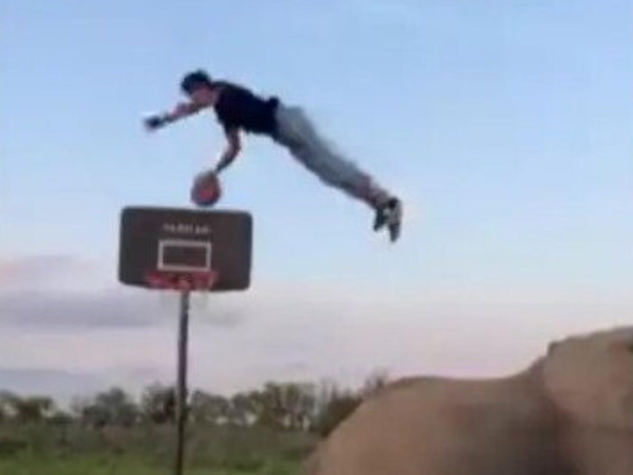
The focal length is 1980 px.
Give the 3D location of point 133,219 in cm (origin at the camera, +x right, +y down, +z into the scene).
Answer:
(-45, -4, 489)

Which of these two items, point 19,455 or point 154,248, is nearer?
point 154,248

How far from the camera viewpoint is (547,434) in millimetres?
2518

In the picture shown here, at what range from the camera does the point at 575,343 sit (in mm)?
2643

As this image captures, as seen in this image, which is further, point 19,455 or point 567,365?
point 19,455

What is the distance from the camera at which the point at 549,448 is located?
2512 millimetres

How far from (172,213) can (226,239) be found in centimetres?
16

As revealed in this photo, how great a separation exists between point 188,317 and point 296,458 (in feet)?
1.47

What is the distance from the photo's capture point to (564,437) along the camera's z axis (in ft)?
8.29

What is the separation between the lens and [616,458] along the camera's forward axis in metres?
2.51

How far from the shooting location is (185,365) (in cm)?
497

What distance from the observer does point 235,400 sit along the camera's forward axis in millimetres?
6078

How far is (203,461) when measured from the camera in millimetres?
5863

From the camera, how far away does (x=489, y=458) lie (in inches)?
98.3

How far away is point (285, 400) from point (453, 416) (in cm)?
347

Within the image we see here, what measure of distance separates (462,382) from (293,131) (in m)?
2.54

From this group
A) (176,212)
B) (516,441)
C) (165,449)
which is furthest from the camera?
(165,449)

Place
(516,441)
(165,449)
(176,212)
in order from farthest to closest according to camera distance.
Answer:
(165,449)
(176,212)
(516,441)

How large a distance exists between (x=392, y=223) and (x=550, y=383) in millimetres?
2592

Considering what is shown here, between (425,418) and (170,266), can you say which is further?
(170,266)

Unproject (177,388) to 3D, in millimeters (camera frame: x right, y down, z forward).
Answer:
(-352, 383, 5012)

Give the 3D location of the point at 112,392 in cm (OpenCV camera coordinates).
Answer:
(-62, 47, 604)

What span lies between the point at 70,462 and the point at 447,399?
3779mm
